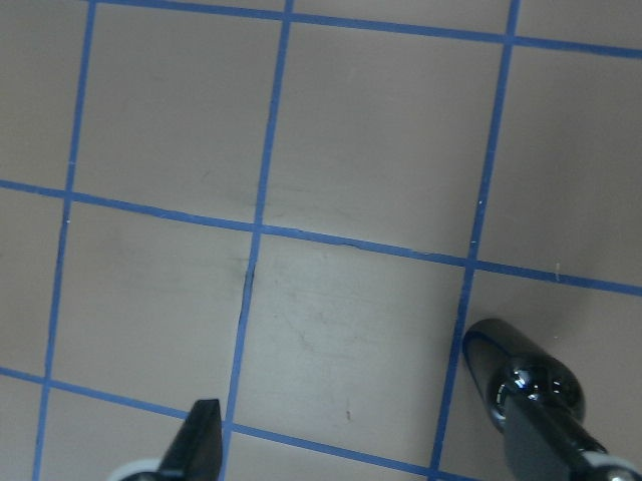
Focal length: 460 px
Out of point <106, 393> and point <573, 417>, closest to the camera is point <573, 417>.
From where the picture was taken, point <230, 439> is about 21.6 in away.
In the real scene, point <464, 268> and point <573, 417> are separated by 8.3 in, point to point.
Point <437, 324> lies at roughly 20.0 in from the camera.
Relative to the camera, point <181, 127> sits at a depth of 21.3 in.
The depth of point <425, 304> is 20.1 in.
